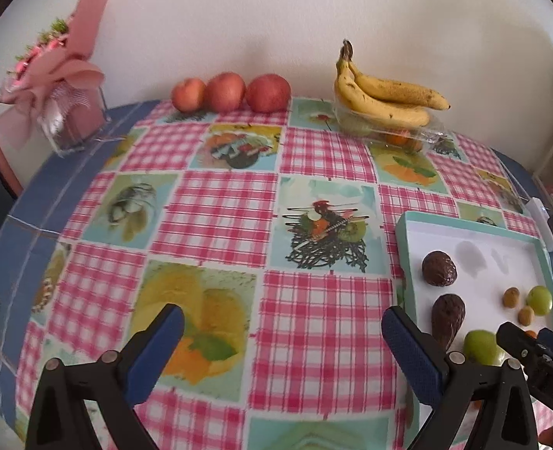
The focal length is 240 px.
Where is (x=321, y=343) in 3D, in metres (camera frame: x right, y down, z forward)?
(0.036, 0.094, 0.170)

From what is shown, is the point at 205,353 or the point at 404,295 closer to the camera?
the point at 205,353

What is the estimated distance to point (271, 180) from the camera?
27.2 centimetres

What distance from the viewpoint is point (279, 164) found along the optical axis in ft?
0.94

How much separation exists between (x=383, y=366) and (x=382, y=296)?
2.53 inches

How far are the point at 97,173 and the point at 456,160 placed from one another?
61.5cm

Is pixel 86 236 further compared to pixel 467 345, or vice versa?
pixel 86 236

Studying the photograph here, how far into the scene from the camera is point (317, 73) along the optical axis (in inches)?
15.19

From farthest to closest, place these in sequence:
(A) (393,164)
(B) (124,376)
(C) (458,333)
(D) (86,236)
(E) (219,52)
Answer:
(E) (219,52)
(A) (393,164)
(D) (86,236)
(C) (458,333)
(B) (124,376)

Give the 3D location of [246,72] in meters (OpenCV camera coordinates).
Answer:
(-0.060, -0.303, 0.400)

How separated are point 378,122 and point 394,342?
29.2 centimetres

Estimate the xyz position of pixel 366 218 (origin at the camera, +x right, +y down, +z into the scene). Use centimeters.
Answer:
(9.8, -0.7, 24.4)

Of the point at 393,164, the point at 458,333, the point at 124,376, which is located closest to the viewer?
the point at 124,376

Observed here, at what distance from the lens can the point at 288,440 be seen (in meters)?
0.12

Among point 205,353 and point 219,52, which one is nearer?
point 205,353

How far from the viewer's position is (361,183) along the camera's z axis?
10.62 inches

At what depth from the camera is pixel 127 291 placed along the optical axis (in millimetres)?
190

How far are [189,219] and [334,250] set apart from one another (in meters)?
0.15

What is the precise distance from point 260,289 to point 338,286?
0.07 meters

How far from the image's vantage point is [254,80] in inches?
13.67

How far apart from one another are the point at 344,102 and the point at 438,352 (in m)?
0.32

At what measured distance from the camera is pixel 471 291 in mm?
186

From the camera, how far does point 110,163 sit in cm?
30.6
